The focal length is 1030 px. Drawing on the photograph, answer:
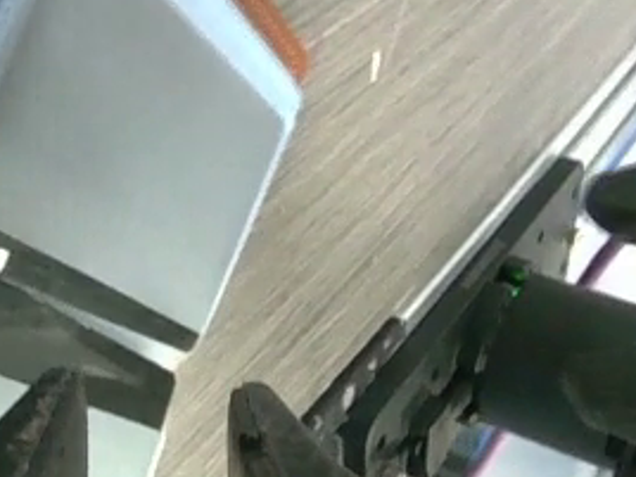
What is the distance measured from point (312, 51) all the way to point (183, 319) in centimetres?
7.8

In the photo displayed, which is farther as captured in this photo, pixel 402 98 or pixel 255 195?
pixel 402 98

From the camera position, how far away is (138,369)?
0.197 m

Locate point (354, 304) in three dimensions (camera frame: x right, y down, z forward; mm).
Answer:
(10, 20, 316)

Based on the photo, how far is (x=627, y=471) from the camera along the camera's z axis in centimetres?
35.9

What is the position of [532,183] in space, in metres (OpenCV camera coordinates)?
(0.087, -0.022, 0.446)

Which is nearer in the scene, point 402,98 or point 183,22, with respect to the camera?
point 183,22

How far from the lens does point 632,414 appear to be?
0.159 m

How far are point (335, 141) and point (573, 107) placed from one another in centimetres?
22.2

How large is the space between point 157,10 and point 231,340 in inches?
4.08

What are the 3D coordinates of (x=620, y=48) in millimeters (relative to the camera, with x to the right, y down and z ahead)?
(141, -90, 514)

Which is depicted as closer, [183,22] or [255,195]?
[183,22]

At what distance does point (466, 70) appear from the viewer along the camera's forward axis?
0.342 m

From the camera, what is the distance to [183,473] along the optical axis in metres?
0.252

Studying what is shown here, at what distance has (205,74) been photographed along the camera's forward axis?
189 mm

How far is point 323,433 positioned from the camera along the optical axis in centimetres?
32.4

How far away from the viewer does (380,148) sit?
0.982ft

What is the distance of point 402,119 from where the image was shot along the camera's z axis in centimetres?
30.7

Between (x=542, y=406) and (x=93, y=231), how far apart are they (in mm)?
250

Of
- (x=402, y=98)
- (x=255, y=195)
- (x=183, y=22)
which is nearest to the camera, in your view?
(x=183, y=22)

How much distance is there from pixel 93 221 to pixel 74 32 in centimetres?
3.3

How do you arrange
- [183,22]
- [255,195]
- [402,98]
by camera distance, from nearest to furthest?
[183,22], [255,195], [402,98]

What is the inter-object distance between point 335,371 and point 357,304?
0.022 meters
